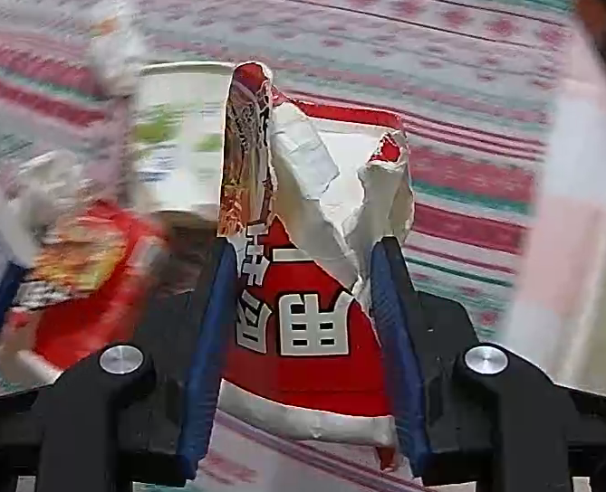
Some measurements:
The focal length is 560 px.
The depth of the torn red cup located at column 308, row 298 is 4.4 inches.
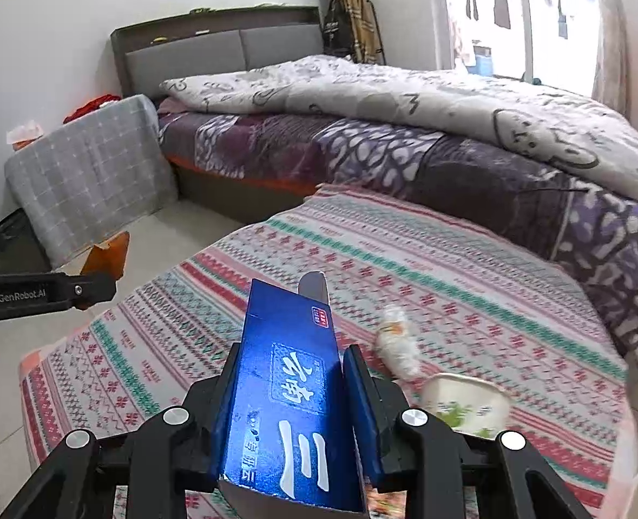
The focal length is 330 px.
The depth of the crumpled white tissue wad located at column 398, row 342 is 11.5 inches.
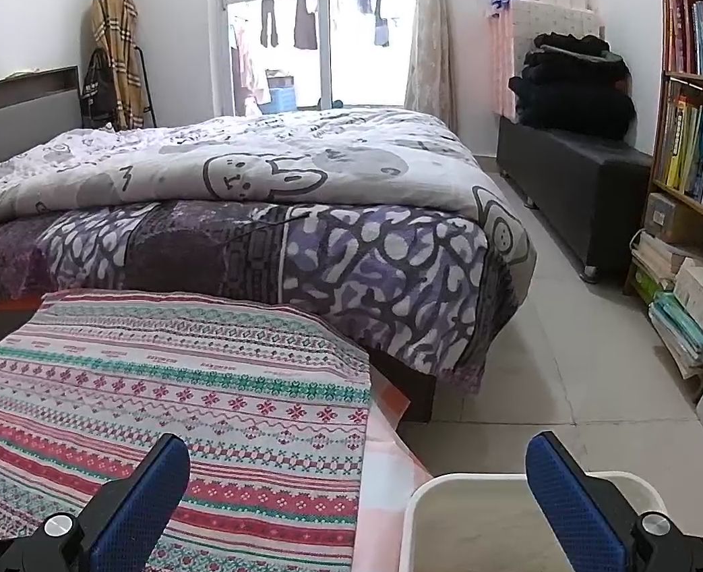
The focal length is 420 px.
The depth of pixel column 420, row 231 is 21.2 inches.
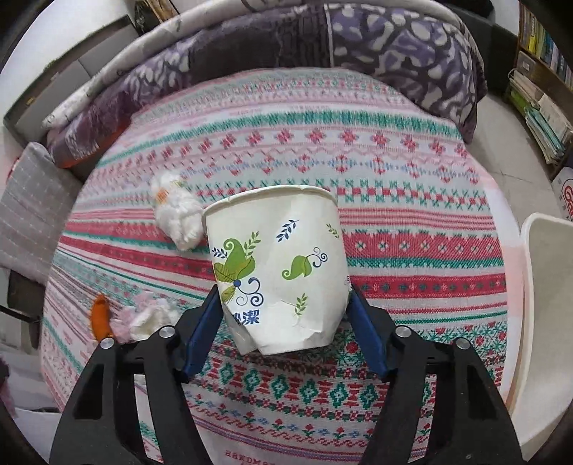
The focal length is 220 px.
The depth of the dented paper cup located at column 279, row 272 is 3.8 inches.
